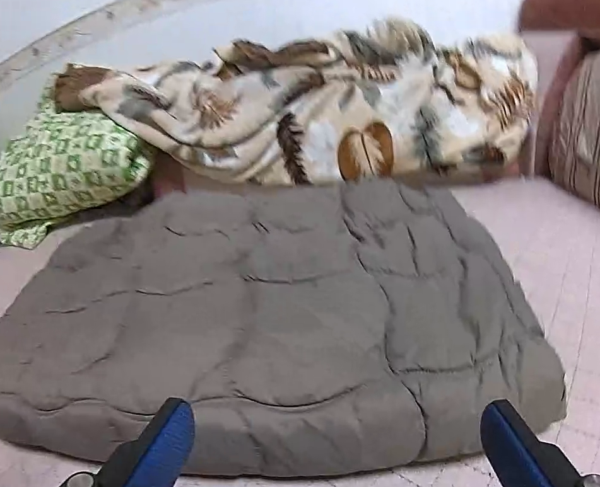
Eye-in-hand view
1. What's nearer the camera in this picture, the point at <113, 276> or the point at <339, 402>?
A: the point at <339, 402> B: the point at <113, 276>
A: the point at <339, 402>
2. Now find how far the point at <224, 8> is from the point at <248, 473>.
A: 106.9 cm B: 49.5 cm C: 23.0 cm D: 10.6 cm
A: 106.9 cm
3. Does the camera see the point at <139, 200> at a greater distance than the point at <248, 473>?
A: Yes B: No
A: Yes
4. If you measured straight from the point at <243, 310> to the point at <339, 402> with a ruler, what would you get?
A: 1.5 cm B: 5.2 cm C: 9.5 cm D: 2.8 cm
C: 9.5 cm
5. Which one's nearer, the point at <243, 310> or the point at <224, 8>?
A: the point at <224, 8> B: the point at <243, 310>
B: the point at <243, 310>
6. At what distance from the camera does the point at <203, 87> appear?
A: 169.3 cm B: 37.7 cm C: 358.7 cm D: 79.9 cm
D: 79.9 cm
